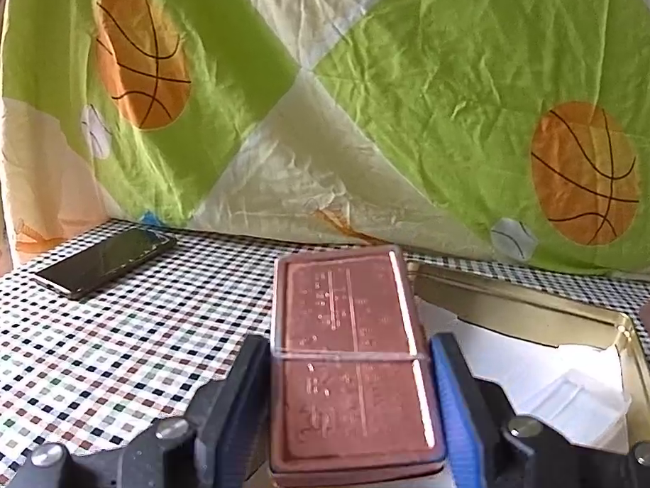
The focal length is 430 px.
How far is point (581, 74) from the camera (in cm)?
39.3
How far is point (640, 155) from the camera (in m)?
0.413
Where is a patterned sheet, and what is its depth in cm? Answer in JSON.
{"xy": [432, 34], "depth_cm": 39.8}
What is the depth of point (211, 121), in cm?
45.1
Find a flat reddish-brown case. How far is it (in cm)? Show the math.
Pixel: (350, 361)
Edges: (270, 375), (430, 360)
Span in pixels = sqrt((430 - 270)^2 + (375 - 360)^2) = 161 px
Actual span: about 4.2 cm
Depth = focal length * actual span / span in pixels = 430 * 4.2 / 161 = 11.2 cm
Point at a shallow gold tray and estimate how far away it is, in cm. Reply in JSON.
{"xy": [638, 354], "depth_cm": 24.0}
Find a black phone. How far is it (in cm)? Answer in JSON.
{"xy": [106, 260], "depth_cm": 39.2}
